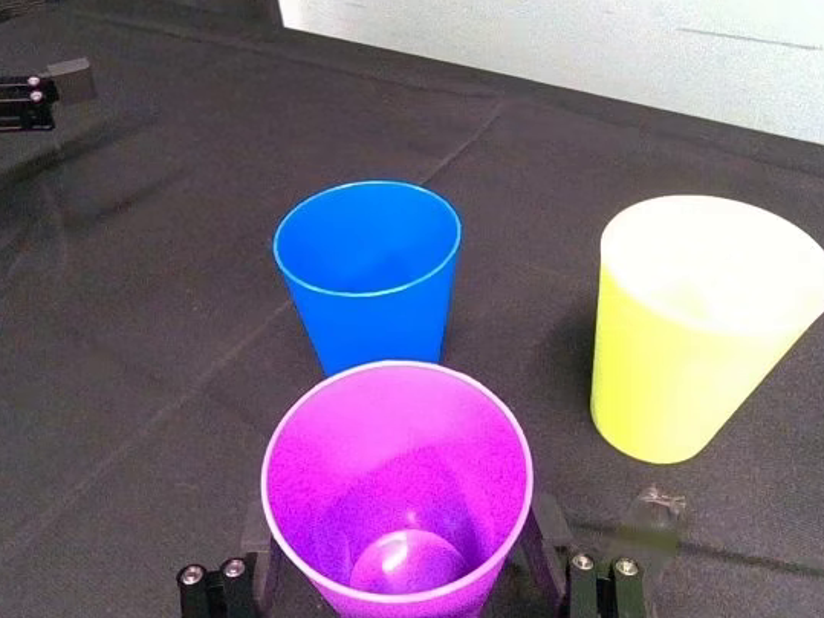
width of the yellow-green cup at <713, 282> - 0.062m.
